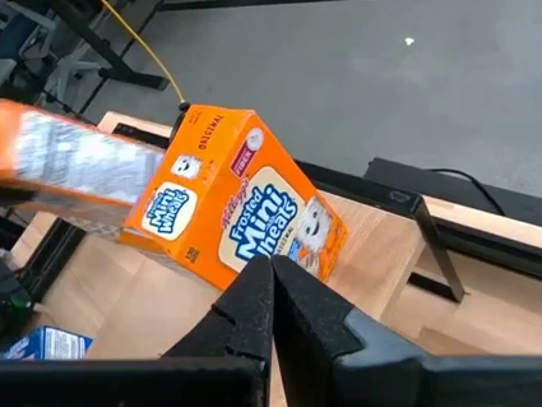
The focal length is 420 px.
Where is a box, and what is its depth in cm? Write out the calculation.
Pixel: (61, 162)
Edges: (40, 206), (69, 117)
Span in the image = √((69 − 40)² + (206 − 117)²) = 94 px
Physical span ≈ 5.1 cm
Distance = focal length × physical span ÷ span in the image = 420 × 5.1 ÷ 94 = 22.8 cm
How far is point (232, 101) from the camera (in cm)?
205.1
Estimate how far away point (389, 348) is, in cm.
6.1
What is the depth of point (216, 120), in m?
0.167
